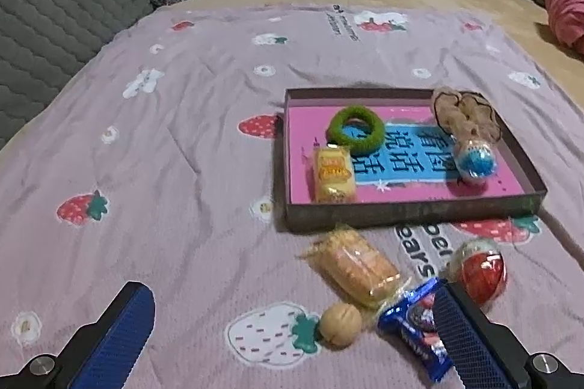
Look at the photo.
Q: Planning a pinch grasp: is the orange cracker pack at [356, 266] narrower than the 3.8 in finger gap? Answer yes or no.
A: Yes
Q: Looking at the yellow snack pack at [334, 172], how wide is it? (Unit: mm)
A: 43 mm
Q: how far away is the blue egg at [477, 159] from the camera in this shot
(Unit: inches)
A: 15.0 in
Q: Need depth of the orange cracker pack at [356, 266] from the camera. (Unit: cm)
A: 30.3 cm
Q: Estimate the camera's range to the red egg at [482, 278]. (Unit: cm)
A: 26.6 cm
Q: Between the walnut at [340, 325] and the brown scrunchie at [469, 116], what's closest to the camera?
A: The walnut
